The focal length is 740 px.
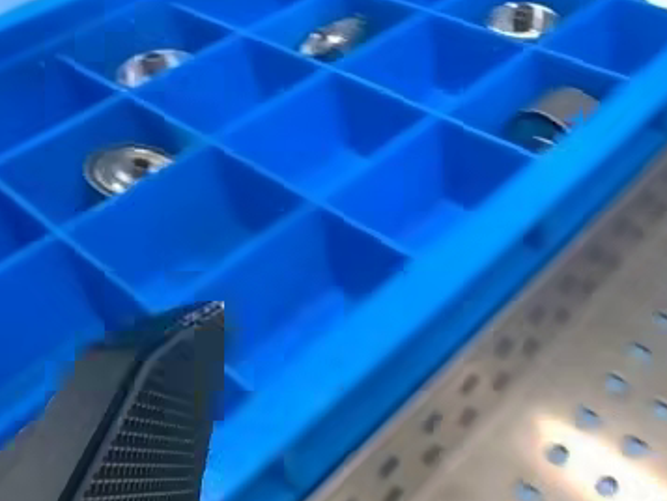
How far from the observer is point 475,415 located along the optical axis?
0.207 metres

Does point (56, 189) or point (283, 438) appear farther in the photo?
point (56, 189)

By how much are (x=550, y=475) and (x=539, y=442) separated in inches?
0.41

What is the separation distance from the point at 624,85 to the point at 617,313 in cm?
7.6

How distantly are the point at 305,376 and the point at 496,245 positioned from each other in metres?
0.062

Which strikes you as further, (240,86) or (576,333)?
(240,86)

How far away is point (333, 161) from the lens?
0.973 ft

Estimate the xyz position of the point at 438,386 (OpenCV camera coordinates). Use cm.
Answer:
(2.5, 3.3, 17.6)

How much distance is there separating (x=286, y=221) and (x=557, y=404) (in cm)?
9.8

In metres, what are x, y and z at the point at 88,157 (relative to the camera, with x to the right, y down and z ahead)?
(-0.088, -0.033, 0.274)

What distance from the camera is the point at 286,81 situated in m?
0.300

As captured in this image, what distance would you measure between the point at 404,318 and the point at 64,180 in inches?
6.08

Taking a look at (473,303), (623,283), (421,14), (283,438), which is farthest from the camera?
(421,14)

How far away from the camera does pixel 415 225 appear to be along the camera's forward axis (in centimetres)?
27.1

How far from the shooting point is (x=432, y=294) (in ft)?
0.602

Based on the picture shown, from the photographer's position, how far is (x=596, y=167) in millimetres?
214

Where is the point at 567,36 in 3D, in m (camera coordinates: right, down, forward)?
(0.093, -0.085, 0.287)

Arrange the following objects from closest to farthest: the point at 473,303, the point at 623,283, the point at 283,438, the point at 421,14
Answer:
the point at 283,438 < the point at 473,303 < the point at 623,283 < the point at 421,14

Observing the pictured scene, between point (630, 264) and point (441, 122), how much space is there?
3.25 inches

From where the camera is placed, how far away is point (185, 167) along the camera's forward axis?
0.841 feet

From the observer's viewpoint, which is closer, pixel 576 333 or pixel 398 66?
pixel 576 333

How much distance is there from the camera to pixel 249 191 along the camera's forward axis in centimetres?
24.9

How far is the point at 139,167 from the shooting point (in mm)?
270
